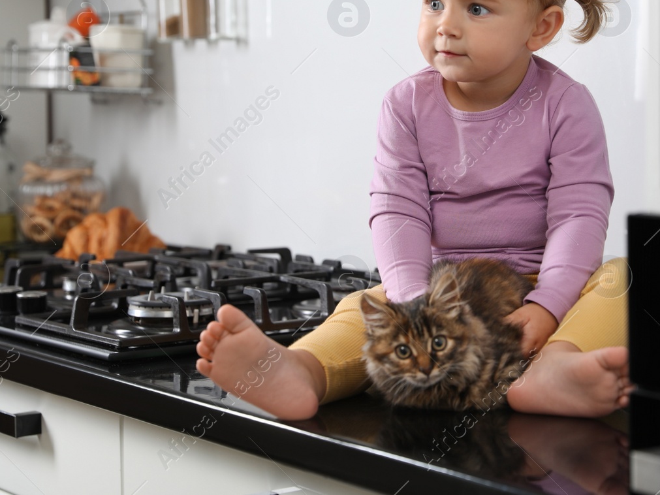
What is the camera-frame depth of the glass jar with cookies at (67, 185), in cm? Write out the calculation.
Opposite edges: (61, 139), (60, 240)
Actual size across the line of sight ≈ 19.3 cm
Size in the image = sqrt((61 - 60)^2 + (240 - 139)^2) = 101 px
Focal length ≈ 1060 px
Depth = focal length * actual size / size in the image = 1060 * 19.3 / 101 = 202.6 cm
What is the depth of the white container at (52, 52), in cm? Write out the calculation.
Opposite edges: (55, 6), (55, 88)
Actual size across the line of sight ≈ 15.5 cm
Size in the image = 88 - 6 = 82 px
Depth = focal length * actual size / size in the image = 1060 * 15.5 / 82 = 200.4 cm
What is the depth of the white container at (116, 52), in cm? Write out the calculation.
Opposite edges: (117, 24), (117, 87)
Actual size across the line of sight ≈ 11.8 cm
Size in the image = 87 - 24 = 63 px
Depth = focal length * actual size / size in the image = 1060 * 11.8 / 63 = 198.5 cm
